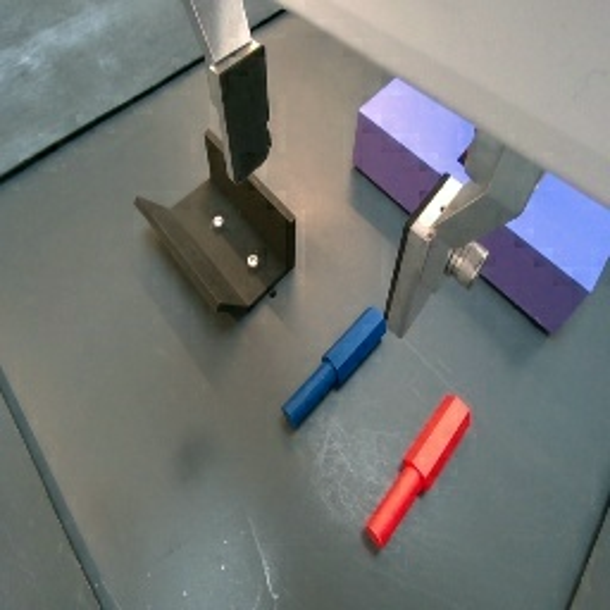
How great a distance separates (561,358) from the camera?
0.317 meters

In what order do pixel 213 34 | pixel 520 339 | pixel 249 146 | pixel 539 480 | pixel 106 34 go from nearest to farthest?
1. pixel 213 34
2. pixel 249 146
3. pixel 539 480
4. pixel 520 339
5. pixel 106 34

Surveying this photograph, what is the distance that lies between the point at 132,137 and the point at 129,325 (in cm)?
19.3

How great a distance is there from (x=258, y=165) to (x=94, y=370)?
0.682 ft

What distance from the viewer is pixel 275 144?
1.387 feet

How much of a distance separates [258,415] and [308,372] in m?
0.048

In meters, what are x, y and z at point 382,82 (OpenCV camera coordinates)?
(0.109, -0.217, 0.480)

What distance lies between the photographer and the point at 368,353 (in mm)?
314

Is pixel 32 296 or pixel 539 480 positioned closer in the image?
pixel 539 480

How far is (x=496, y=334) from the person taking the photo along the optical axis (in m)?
0.325

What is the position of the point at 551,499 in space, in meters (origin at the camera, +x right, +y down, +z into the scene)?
(0.185, 0.107, 0.268)

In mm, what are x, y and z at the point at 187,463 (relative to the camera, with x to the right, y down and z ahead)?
(-82, 88, 272)

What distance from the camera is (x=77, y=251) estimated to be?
35.0 cm

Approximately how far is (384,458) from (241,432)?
0.356 feet

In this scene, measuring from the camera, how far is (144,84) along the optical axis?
1.464 feet

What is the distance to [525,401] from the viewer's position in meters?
0.300

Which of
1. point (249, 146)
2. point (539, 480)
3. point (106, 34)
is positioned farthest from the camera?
point (106, 34)

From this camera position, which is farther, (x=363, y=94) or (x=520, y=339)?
(x=363, y=94)

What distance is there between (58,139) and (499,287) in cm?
46.9

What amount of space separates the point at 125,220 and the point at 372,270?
0.809 feet

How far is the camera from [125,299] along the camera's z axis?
12.98 inches

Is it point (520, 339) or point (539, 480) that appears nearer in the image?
point (539, 480)

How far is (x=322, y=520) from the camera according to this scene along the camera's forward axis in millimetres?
258
